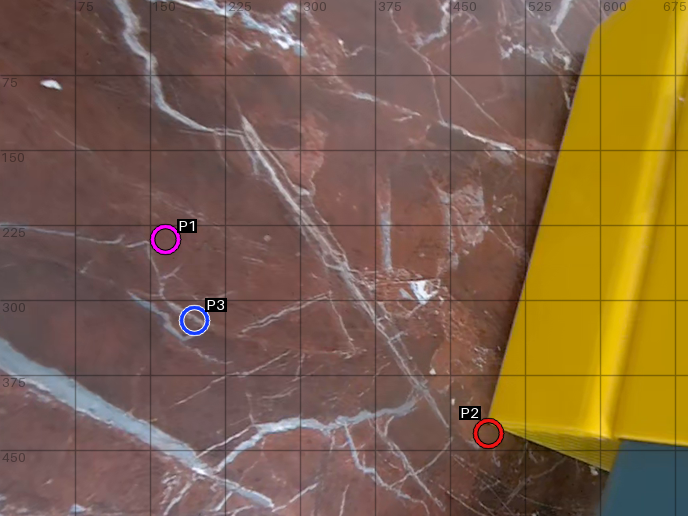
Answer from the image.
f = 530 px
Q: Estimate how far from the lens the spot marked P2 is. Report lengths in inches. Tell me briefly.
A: Maybe 8.9 inches.
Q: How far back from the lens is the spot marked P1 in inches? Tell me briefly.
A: Its depth is about 8.0 inches.
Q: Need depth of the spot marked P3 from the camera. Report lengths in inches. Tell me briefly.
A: Somewhere near 7.9 inches.
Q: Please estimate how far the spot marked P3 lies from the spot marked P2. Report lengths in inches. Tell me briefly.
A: They're about 5.0 inches apart.
